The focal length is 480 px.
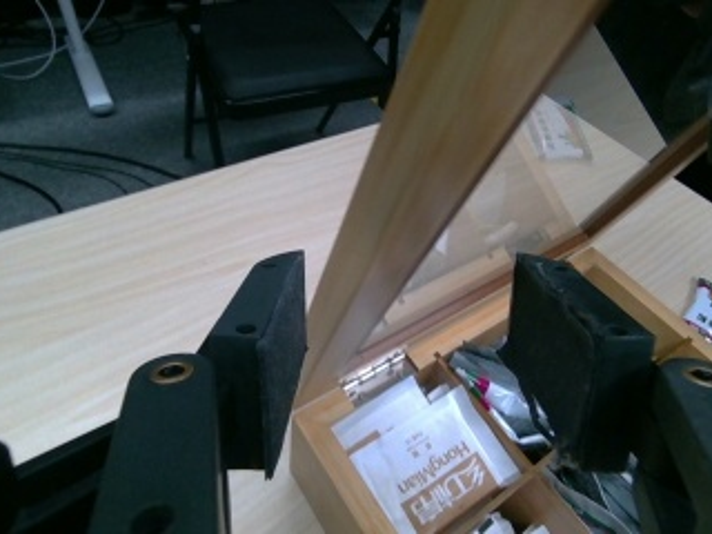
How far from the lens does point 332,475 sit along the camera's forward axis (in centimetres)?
20.6

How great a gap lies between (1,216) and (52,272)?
3.621ft

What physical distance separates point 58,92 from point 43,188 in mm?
480

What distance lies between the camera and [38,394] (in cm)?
29.0

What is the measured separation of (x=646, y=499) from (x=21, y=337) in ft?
1.168

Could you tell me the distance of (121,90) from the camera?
1.638m

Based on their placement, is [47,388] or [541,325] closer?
[541,325]

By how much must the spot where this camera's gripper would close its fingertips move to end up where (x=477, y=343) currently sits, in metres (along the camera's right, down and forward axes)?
(0.051, 0.034, 0.143)

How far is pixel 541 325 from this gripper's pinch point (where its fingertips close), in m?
0.031

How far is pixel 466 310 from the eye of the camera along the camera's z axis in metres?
0.269

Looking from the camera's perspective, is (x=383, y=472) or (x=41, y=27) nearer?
(x=383, y=472)

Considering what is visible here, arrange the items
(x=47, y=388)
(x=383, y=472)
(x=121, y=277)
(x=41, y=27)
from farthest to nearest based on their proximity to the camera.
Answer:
(x=41, y=27) > (x=121, y=277) > (x=47, y=388) > (x=383, y=472)

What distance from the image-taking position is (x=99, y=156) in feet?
4.616

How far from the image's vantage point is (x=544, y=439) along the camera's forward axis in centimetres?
22.5

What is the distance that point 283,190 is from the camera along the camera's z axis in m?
0.436

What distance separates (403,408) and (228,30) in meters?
1.078

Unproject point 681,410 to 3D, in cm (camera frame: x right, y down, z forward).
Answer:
(4.2, 1.8, 6.0)

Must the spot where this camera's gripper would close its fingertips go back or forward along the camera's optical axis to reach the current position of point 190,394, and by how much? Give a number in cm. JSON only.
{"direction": "back", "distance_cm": 4.8}

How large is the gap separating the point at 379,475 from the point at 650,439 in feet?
0.537

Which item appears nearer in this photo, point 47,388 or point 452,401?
point 452,401

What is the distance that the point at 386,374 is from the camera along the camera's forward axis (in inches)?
9.48

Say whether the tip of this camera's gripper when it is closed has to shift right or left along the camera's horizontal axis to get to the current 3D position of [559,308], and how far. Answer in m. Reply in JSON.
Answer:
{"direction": "right", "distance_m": 0.022}

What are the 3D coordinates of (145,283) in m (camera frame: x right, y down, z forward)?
(-0.152, 0.012, 0.352)

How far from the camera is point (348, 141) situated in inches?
19.62

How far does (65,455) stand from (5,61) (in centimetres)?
212.7

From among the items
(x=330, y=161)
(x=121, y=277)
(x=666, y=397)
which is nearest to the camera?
(x=666, y=397)

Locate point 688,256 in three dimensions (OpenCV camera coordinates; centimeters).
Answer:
(30.7, -0.9, 43.4)
